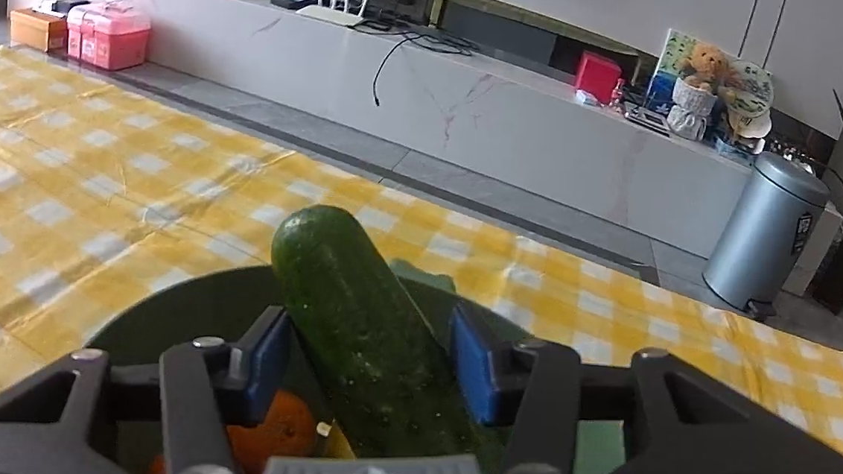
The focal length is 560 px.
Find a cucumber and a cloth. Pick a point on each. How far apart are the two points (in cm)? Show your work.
Cucumber: at (381, 368), depth ~ 11.2 cm
Cloth: at (30, 197), depth ~ 35.7 cm
Difference in the image plane ~ 25.5 cm
Depth difference = 35.7 - 11.2 = 24.5 cm
Total distance = sqrt(difference in the image plane**2 + depth difference**2) = sqrt(25.5**2 + 24.5**2) = 35.4 cm
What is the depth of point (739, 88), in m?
1.485
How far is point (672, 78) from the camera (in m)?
1.576
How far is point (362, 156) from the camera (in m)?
1.592
